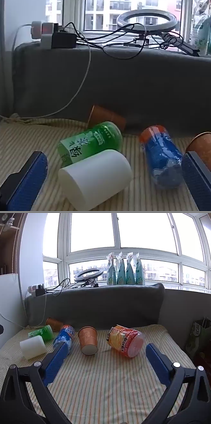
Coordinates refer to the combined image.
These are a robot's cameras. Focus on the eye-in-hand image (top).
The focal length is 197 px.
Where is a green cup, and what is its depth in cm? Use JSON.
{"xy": [90, 145], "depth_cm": 34.2}
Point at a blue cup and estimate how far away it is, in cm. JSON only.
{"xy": [161, 157], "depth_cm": 31.0}
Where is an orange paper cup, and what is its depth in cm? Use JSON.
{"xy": [209, 151], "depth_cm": 32.5}
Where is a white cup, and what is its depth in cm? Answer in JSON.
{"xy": [94, 179], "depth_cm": 25.1}
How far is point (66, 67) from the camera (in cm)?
48.1
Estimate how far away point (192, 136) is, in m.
0.519
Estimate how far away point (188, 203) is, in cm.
27.8
